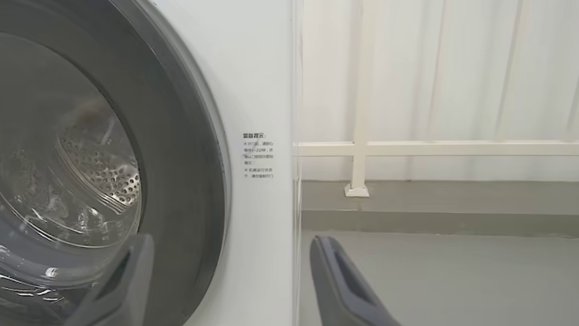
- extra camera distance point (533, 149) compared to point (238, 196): 0.826 meters.
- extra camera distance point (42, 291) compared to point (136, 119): 0.088 meters.
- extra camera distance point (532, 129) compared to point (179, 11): 0.906 meters.
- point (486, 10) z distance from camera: 1.144 meters.
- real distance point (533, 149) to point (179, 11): 1.164 meters.
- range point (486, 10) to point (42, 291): 1.199 meters.
